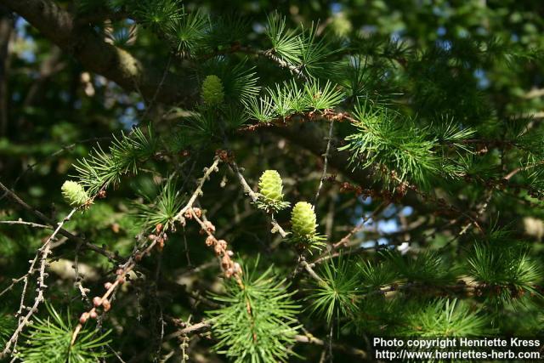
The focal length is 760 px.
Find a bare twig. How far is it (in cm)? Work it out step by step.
Position in the image: (325, 161)
Edges: (314, 204), (333, 119)
Apparent size = sqrt((333 - 314)^2 + (204 - 119)^2) = 87 px
True size ≈ 6.9 cm
Distance = focal length * true size / apparent size = 760 * 6.9 / 87 = 60.3 cm
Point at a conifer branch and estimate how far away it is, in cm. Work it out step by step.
Position in the image: (254, 196)
Edges: (229, 162), (284, 237)
Apparent size = sqrt((284 - 229)^2 + (237 - 162)^2) = 93 px
True size ≈ 6.7 cm
Distance = focal length * true size / apparent size = 760 * 6.7 / 93 = 54.8 cm
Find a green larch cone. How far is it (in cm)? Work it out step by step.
Position in the image: (303, 220)
Edges: (301, 201), (305, 237)
Apparent size = sqrt((305 - 301)^2 + (237 - 201)^2) = 36 px
True size ≈ 2.5 cm
Distance = focal length * true size / apparent size = 760 * 2.5 / 36 = 52.8 cm
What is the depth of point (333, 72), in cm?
64.3
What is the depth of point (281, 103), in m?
0.577
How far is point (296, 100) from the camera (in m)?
0.570
